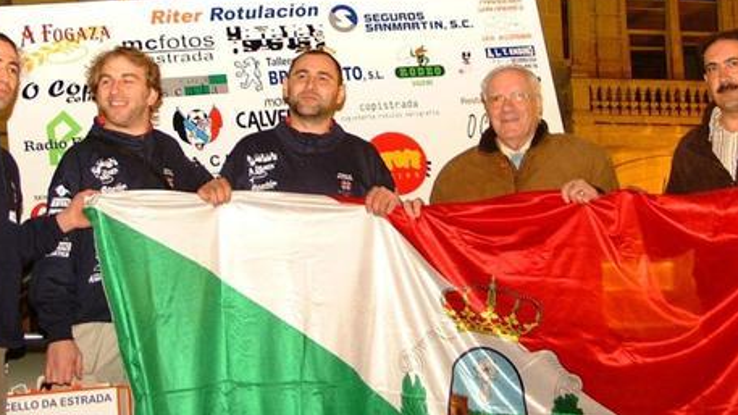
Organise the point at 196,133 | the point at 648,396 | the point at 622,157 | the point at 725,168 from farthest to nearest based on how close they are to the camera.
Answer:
1. the point at 622,157
2. the point at 196,133
3. the point at 725,168
4. the point at 648,396

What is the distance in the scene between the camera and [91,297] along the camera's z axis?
4.47 meters

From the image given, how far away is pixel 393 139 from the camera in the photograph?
23.8 feet

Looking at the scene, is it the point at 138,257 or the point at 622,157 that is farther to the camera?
the point at 622,157

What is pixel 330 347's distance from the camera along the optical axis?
13.6 feet

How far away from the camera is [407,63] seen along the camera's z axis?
7299mm

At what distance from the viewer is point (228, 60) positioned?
7.20 metres

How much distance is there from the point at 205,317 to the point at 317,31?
345cm

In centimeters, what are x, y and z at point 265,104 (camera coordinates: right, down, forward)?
(-63, -63, 718)

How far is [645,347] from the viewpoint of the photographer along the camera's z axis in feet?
13.3

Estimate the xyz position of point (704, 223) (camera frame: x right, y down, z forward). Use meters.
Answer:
(1.26, 0.06, 4.21)

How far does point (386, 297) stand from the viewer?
4.22 m

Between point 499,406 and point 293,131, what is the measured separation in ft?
5.20

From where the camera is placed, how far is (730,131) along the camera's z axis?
486cm

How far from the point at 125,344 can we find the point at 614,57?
52.3 ft

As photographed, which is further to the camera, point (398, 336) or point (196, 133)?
point (196, 133)

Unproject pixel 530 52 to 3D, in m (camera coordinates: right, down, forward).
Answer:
(1.03, -0.99, 7.32)

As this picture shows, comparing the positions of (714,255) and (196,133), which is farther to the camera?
(196,133)

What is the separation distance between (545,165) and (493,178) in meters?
0.24

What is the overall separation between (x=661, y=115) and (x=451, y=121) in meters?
12.2

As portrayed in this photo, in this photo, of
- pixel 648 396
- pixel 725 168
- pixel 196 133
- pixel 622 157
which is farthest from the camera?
pixel 622 157

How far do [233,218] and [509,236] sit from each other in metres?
1.03

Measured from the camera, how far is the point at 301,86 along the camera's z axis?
4.88 m
